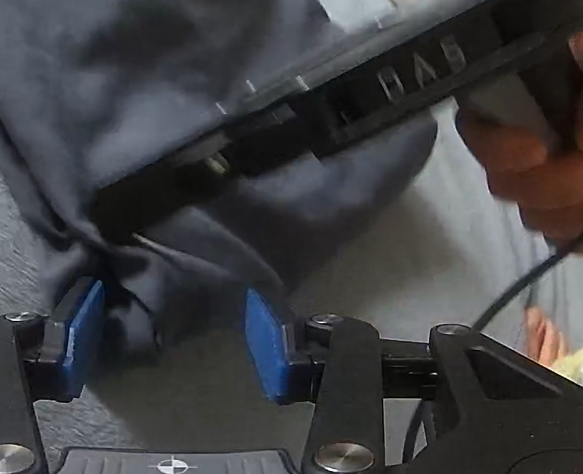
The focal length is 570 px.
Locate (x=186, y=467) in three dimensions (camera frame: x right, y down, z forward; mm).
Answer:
(-12, 28, 64)

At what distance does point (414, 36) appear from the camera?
4.11 inches

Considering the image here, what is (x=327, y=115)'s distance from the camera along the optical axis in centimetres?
11.6

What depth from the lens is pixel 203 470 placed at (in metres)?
0.064

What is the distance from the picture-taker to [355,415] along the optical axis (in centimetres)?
7.7

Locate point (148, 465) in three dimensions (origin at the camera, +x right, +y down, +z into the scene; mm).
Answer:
(-16, 28, 63)

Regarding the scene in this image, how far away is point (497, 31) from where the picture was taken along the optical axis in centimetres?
10.5

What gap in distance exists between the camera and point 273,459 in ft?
0.221

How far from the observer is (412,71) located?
0.357 feet

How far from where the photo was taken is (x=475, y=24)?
10.4cm

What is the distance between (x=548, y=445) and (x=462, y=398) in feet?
0.053

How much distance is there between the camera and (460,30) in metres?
0.104

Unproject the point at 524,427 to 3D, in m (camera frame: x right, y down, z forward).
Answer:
(0.032, 0.026, 0.070)
